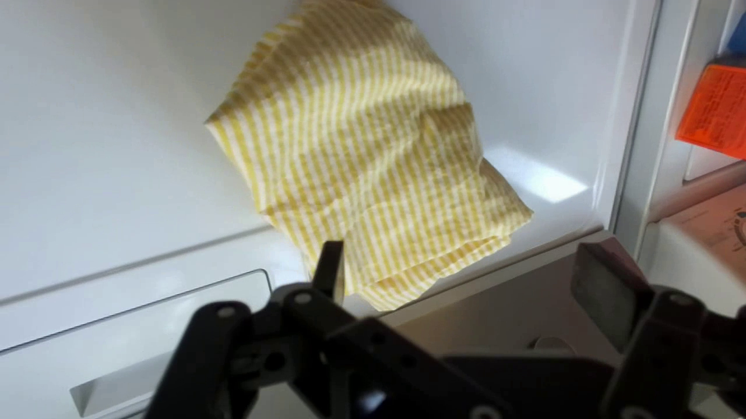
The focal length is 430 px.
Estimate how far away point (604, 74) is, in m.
0.468
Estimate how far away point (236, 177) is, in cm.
33.3
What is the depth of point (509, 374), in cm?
9.0
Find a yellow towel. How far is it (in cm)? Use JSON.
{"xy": [340, 124], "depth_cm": 28.9}
